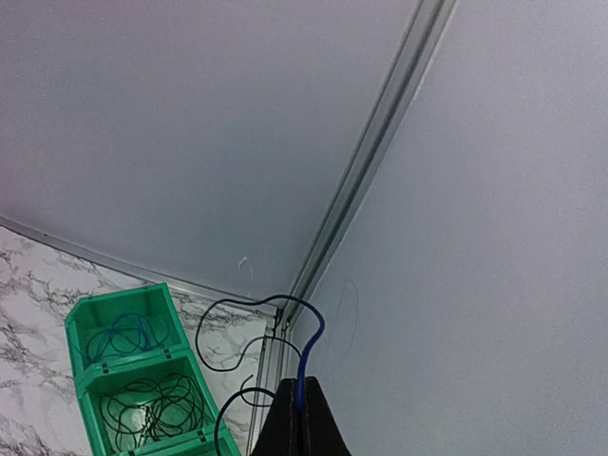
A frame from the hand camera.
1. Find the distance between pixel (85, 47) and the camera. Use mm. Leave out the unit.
333
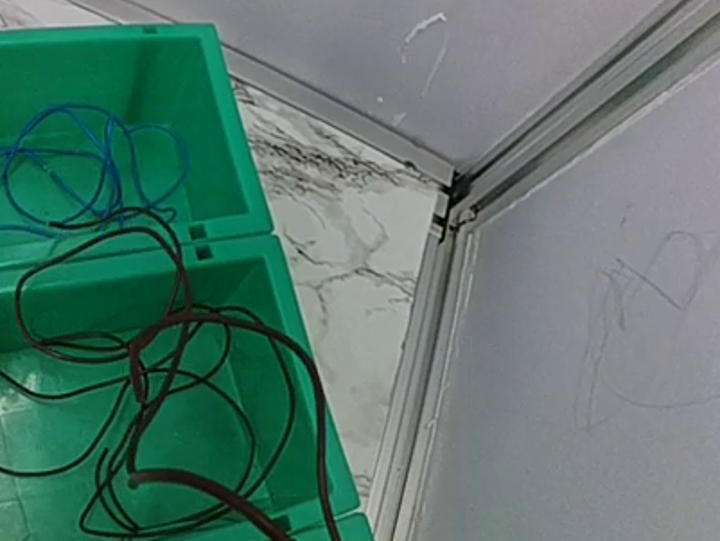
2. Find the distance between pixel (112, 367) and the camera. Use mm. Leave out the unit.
281
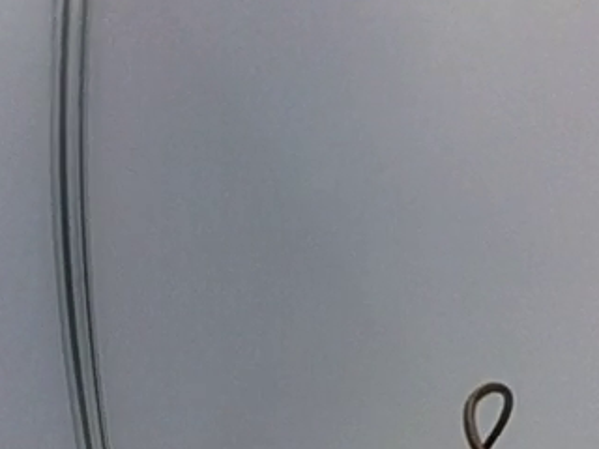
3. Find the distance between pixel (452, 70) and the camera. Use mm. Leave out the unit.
599
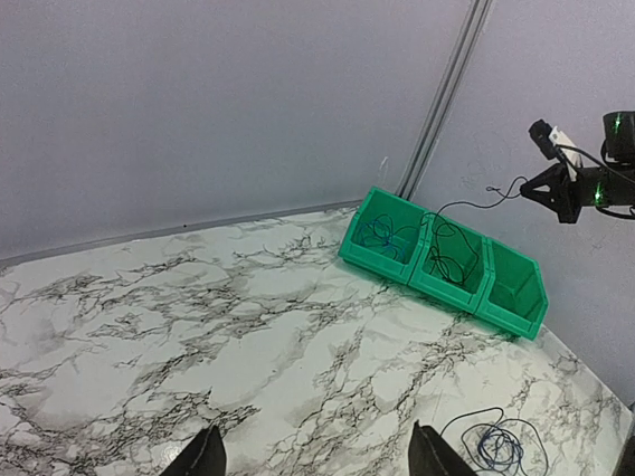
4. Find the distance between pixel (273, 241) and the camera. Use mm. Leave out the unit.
619
